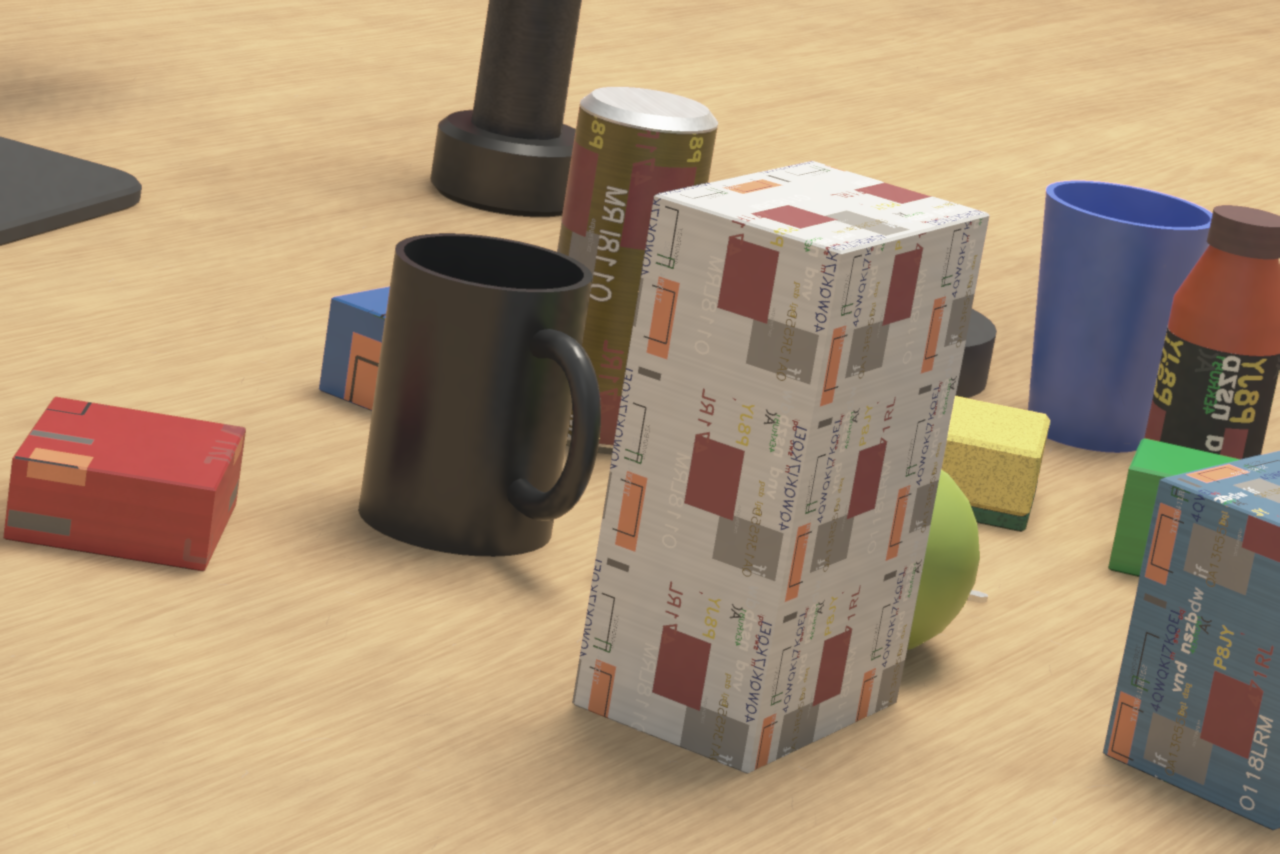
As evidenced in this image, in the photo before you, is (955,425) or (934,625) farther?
(955,425)

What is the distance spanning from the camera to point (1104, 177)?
2015 mm

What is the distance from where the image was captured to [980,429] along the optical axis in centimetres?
139.3

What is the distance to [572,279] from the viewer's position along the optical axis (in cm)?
128.4

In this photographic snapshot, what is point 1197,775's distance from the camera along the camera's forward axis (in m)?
1.153

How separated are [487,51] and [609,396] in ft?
1.257

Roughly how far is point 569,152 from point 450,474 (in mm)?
496

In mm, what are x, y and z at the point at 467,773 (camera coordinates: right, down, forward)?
(-51, 103, 1081)

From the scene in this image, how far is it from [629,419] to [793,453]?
0.192 ft

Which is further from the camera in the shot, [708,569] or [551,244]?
[551,244]

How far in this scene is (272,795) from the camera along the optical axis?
1.044 metres

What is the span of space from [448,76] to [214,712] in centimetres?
94.6

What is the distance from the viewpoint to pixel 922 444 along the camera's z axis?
1.149 meters

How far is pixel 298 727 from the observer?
1094 mm

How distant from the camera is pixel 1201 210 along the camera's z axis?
151.0 cm

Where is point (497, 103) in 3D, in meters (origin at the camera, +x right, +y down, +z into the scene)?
(-0.068, -0.153, 1.725)

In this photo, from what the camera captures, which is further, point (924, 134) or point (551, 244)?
point (924, 134)
